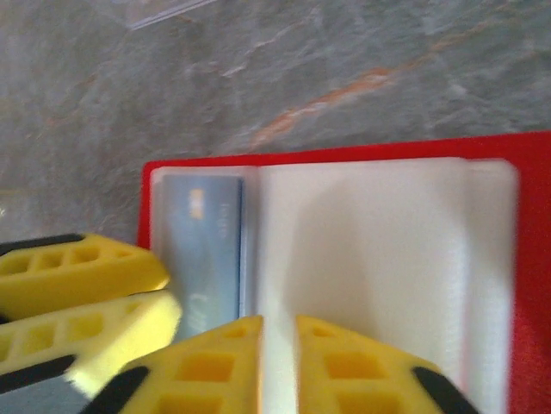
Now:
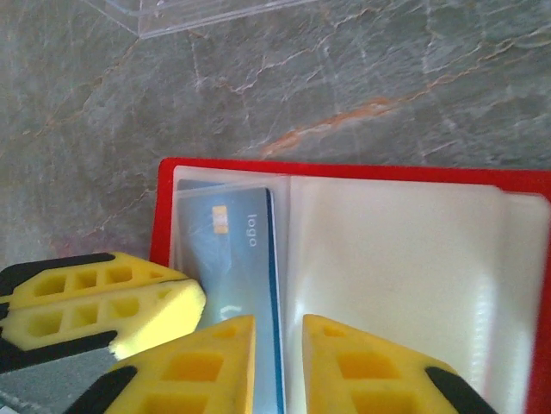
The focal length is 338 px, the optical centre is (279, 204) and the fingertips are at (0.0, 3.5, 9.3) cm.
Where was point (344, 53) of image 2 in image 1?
[338, 21]
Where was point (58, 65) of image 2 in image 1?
[55, 66]
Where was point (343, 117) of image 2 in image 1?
[338, 93]
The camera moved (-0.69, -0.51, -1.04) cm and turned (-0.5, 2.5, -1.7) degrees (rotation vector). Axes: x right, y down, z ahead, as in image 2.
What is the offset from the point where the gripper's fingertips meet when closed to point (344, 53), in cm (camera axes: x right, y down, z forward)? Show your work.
Match in image 1: (338, 21)
Lens distortion: small
Corrected for the turn = (338, 21) rotated by (0.5, -2.5, 1.7) degrees = (329, 20)
Disparity in y = 20 - 53 = -33 px
Pixels from centre = 20 - 204 = -184 px
Depth = (focal length * move down - pixels from centre * move ahead) / disparity = (338 * (-0.51) - (-184) * (-1.04)) / (-33) = (-172.38 - 191.36) / (-33) = -363.74 / (-33) = 11.0 cm
Right of the camera = (x - centre x) * depth / focal length = (344 - 279) * 11.0 / 338 = 2.1 cm
Down from the camera = (y - centre y) * depth / focal length = (53 - 204) * 11.0 / 338 = -4.9 cm
From the fingertips = (right, down, depth) - fingertips = (2.1, -4.9, 11.0) - (0.0, 3.5, 9.3) = (2.1, -8.4, 1.7) cm
Between the fingers? no
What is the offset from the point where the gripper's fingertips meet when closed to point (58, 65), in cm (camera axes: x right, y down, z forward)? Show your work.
Match in image 1: (55, 66)
Lens distortion: small
Corrected for the turn = (55, 66) rotated by (0.5, -2.5, 1.7) degrees = (37, 51)
Disparity in x = 37 - 58 = -21 px
Pixels from centre = 37 - 279 = -242 px
Depth = (focal length * move right - pixels from centre * move ahead) / disparity = (338 * (-0.69) - (-242) * (-1.04)) / (-21) = (-233.22 - 251.68) / (-21) = -484.9 / (-21) = 23.1 cm
Right of the camera: about -15.3 cm
Down from the camera: about -9.6 cm
From the fingertips = (right, down, depth) - fingertips = (-15.3, -9.6, 23.1) - (0.0, 3.5, 9.3) = (-15.3, -13.1, 13.8) cm
Between the fingers? no
